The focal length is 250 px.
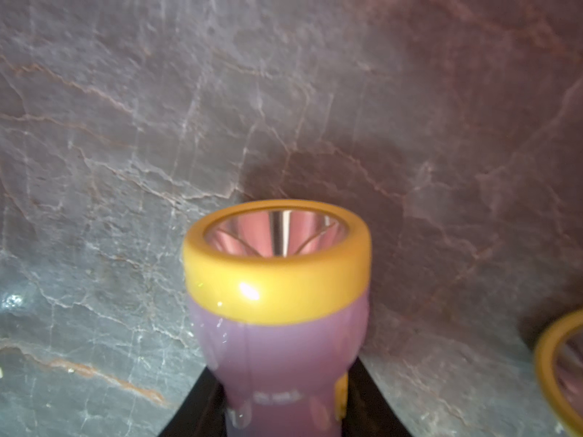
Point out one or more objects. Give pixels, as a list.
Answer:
- lilac flashlight (276, 340)

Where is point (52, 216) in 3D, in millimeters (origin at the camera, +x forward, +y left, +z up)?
(90, 92, 1)

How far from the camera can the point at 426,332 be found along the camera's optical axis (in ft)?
0.312

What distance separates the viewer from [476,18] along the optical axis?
7.1 cm

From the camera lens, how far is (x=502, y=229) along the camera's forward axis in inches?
3.34

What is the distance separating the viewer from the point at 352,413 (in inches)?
2.60

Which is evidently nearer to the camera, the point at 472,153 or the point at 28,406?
the point at 472,153

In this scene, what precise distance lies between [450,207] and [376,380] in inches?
2.71

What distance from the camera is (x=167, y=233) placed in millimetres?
90

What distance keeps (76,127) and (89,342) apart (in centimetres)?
8.3

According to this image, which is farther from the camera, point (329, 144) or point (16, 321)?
point (16, 321)

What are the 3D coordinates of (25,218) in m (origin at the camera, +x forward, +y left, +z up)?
(0.090, 0.103, 0.000)

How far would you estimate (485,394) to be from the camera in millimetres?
100

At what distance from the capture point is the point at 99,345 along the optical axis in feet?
0.337

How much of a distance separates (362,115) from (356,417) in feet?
0.257

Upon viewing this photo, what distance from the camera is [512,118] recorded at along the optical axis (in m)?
0.077

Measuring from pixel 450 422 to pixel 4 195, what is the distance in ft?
0.640
